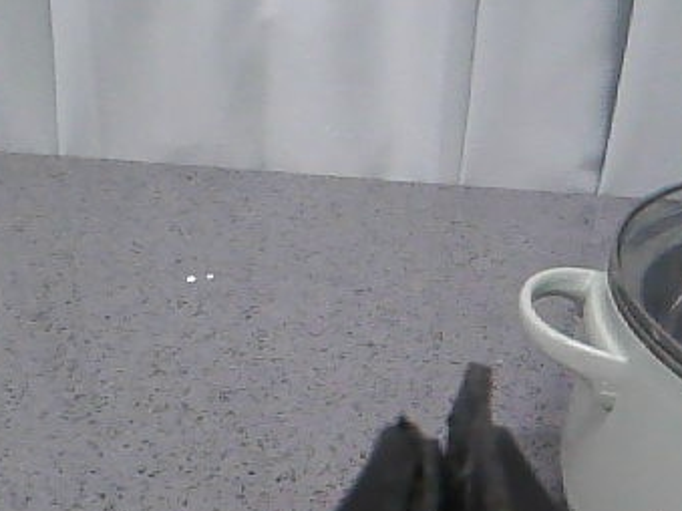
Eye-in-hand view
point (x=190, y=163) depth estimate:
80.6 cm
point (x=35, y=186) depth value:
75.9 cm
depth to point (x=427, y=280):
65.5 cm
